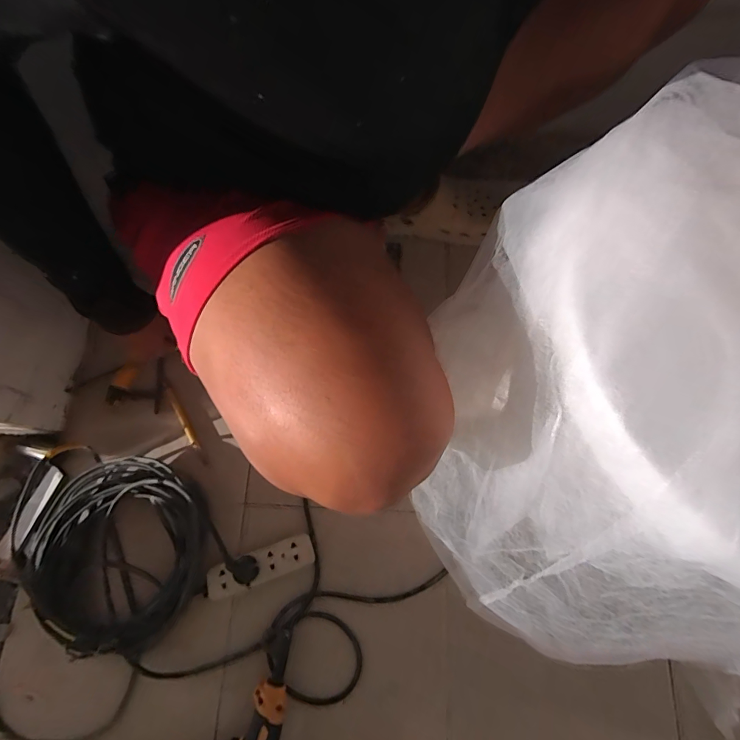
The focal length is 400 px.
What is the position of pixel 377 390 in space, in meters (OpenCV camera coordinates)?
(0.004, 0.011, 0.214)

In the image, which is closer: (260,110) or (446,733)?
(260,110)

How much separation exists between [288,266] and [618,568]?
28.2 centimetres

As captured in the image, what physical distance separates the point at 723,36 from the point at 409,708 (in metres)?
1.01

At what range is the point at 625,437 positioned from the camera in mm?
210

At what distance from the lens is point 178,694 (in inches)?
20.58

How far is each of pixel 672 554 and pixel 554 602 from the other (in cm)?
12.0

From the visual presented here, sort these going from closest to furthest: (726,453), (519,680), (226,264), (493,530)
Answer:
(726,453), (226,264), (493,530), (519,680)

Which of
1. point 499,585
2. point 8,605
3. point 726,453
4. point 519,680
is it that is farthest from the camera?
point 8,605

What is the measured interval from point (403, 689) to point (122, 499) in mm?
463

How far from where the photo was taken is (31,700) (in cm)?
52.5

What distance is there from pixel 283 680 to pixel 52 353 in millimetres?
547

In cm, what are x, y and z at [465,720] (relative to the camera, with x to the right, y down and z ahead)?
(12.1, 44.5, 50.8)

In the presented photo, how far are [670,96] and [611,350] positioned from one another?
0.513 ft

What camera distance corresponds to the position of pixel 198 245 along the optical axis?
0.30 metres

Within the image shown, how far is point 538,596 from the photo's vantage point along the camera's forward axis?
0.32 meters

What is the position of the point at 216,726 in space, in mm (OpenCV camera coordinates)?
(-196, 456, 513)

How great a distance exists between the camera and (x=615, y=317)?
215 mm

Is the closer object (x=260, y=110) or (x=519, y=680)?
(x=260, y=110)

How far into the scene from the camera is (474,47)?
366 mm

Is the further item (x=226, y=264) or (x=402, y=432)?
(x=226, y=264)

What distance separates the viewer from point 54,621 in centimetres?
50.9

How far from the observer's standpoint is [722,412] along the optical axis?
0.614ft
